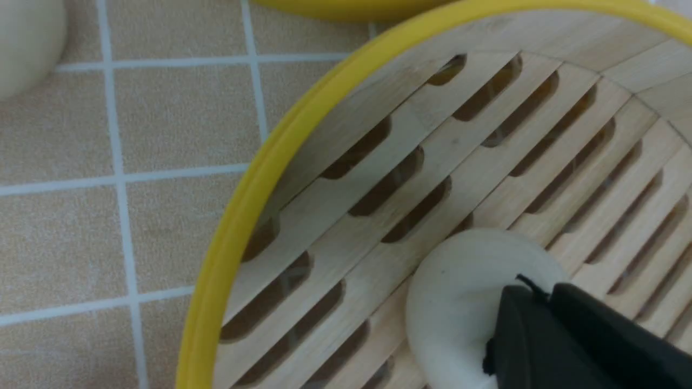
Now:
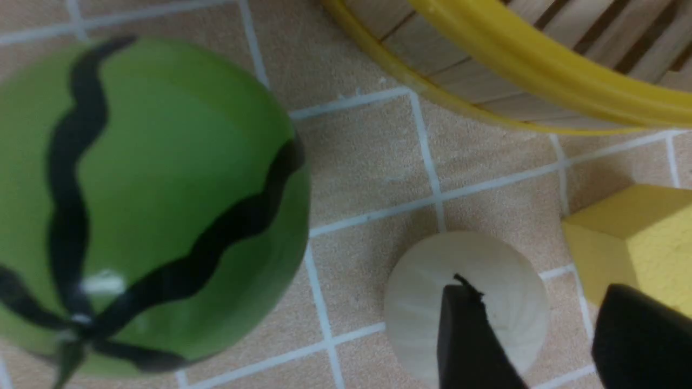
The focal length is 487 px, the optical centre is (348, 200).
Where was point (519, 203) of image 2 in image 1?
out of view
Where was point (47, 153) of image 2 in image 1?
out of view
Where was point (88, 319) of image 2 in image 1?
out of view
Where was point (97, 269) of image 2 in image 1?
out of view
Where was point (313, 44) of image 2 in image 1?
out of view
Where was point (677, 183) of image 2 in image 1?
out of view
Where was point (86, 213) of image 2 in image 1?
out of view
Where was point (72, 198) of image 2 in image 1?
out of view
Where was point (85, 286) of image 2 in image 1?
out of view
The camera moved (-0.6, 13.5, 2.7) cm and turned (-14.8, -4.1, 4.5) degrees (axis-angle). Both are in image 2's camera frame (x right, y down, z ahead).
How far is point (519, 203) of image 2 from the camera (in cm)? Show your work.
In image 1: out of view, so can't triangulate
Depth ≈ 17.6 cm
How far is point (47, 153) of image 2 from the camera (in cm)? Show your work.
In image 1: out of view, so can't triangulate
Depth ≈ 8.1 cm
